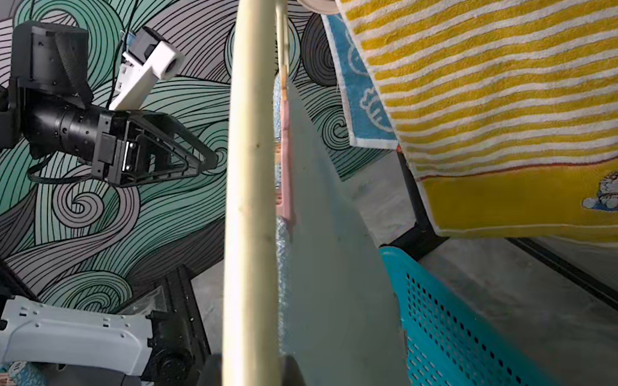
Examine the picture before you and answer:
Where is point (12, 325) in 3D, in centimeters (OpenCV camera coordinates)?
(-35.6, 14.9, 45.1)

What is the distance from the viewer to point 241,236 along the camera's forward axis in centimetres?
9.3

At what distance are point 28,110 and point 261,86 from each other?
0.39 meters

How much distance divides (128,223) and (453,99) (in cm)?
70.0

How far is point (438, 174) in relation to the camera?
0.35 m

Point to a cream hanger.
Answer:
(250, 167)

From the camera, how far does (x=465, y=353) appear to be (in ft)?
1.80

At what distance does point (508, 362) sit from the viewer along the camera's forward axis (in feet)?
1.62

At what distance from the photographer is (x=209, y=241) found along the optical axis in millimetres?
915

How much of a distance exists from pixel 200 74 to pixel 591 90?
630 mm

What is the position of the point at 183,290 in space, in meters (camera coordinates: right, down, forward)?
(-0.266, 0.188, 0.839)

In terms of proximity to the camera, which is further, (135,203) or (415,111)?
(135,203)

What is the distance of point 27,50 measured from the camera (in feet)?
1.13

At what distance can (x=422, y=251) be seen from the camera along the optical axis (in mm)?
748

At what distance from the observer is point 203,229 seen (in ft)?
2.94

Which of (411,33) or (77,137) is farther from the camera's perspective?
(77,137)

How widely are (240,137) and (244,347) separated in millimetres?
46
